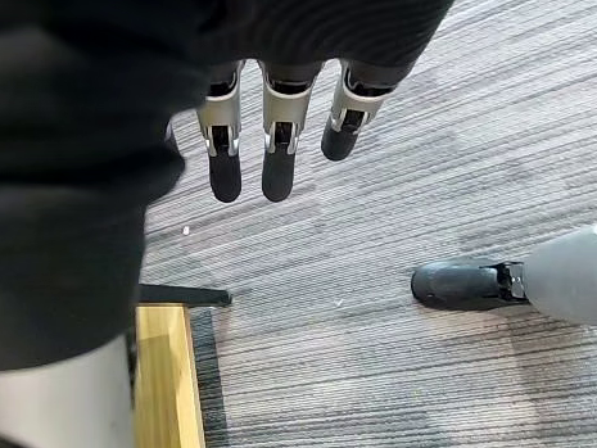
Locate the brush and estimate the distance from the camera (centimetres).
I can't find the brush in this picture.

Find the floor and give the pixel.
439,90

